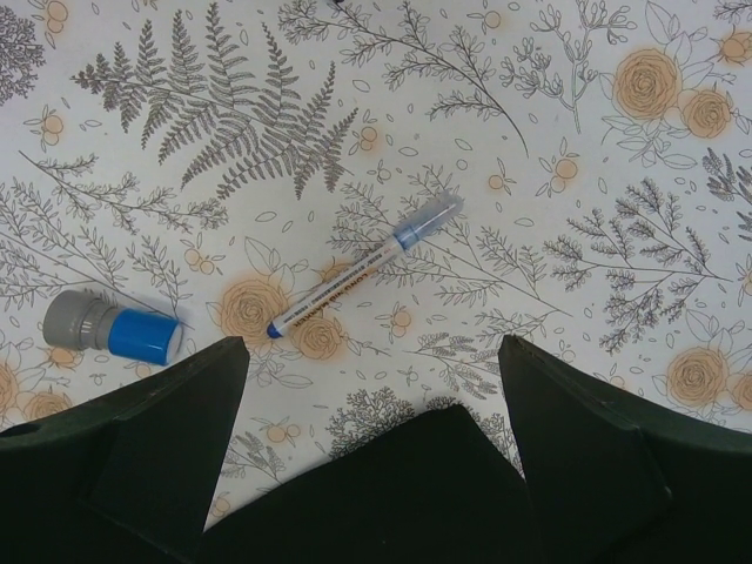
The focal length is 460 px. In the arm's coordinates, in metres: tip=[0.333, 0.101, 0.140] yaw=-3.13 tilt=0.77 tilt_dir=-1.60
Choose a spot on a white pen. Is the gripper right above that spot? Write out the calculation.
White pen: pixel (444, 205)
Spot straight below the gripper: (368, 296)
Gap right in the picture ~ 0.044 m
Gap up in the picture ~ 0.053 m
Picture right, in the arm's axes = (cos(yaw), sin(yaw)) = (cos(-3.13), sin(-3.13)) = (-1.000, -0.012)
Picture up, in the arm's axes = (-sin(yaw), cos(yaw)) = (0.012, -1.000)
Move = gap right * picture right + gap up * picture up = 0.044 * (-1.000, -0.012) + 0.053 * (0.012, -1.000) = (-0.043, -0.054) m
Target = tip + move = (0.333, 0.101) + (-0.043, -0.054) = (0.290, 0.047) m
Length of the move = sqrt((-0.043)**2 + (-0.054)**2) = 0.069 m
Lined up (within 0.02 m)? 0.069 >= 0.02, so no
